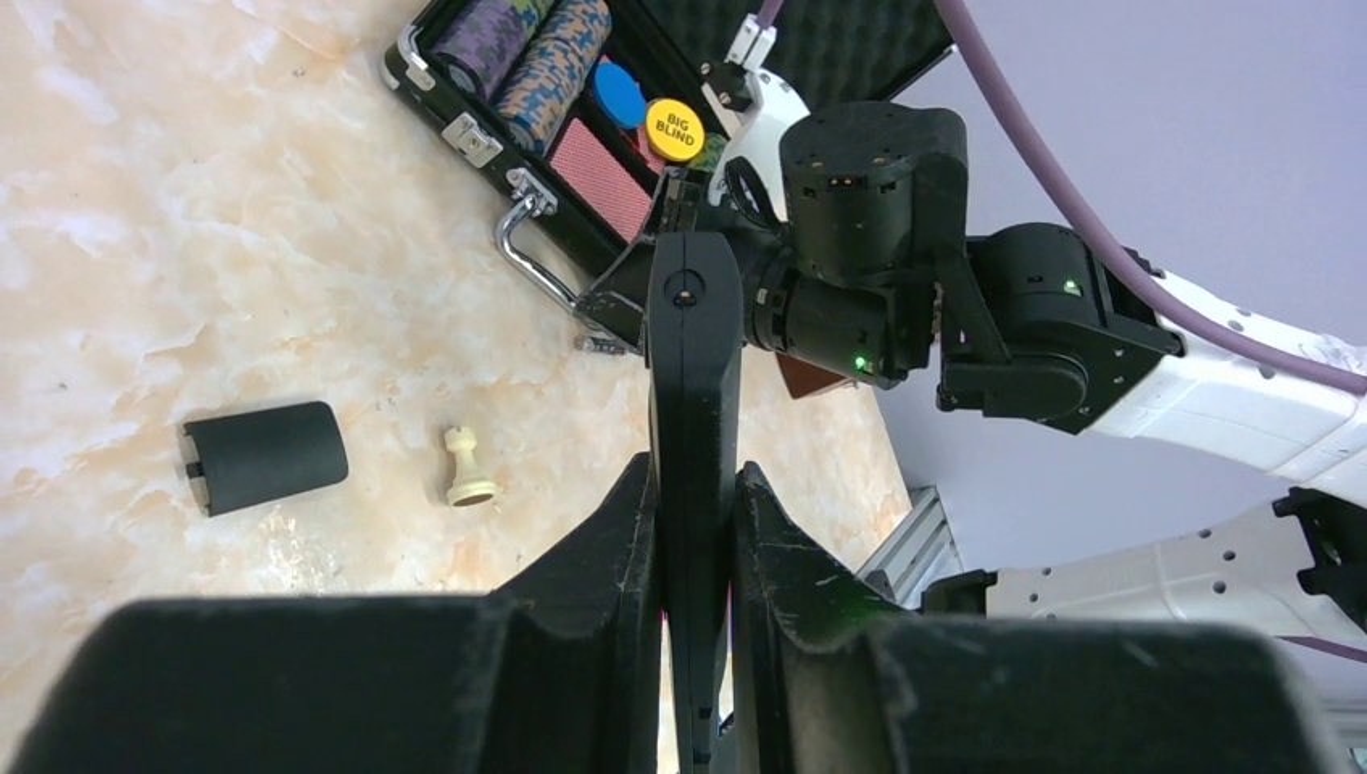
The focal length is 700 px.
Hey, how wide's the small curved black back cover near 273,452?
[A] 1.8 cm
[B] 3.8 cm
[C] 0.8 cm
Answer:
[B]
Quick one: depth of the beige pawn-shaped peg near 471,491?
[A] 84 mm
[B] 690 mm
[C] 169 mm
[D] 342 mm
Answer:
[D]
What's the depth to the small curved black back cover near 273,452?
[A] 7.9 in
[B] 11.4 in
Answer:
[B]
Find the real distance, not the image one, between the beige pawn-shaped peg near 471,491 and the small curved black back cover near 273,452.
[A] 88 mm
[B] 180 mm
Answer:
[A]
